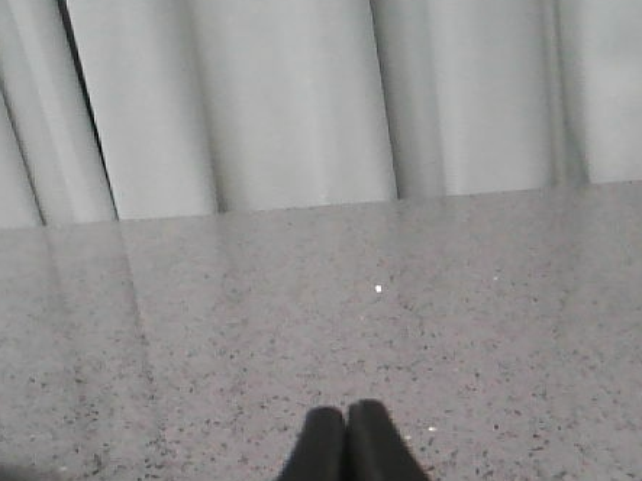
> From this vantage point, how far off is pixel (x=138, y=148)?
About 64.7 cm.
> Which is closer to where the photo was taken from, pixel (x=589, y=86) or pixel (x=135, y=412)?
Pixel (x=135, y=412).
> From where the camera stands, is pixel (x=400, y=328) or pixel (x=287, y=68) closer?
Pixel (x=400, y=328).
